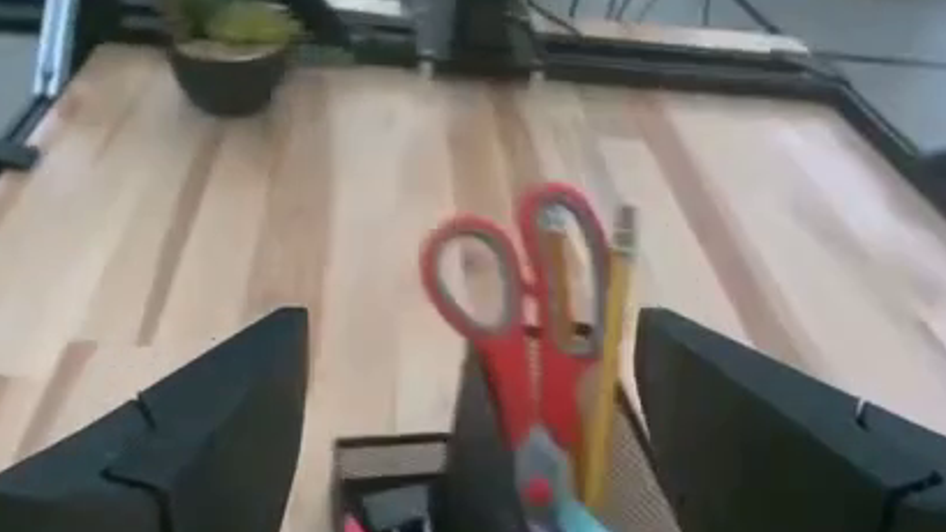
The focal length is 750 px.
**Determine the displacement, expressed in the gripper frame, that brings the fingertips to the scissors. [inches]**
1.6 inches right / 4.7 inches down / 5.9 inches forward.

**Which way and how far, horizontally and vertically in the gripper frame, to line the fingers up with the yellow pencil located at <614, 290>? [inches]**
2.7 inches right / 2.9 inches down.

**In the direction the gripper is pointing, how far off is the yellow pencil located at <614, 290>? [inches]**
6.3 inches.

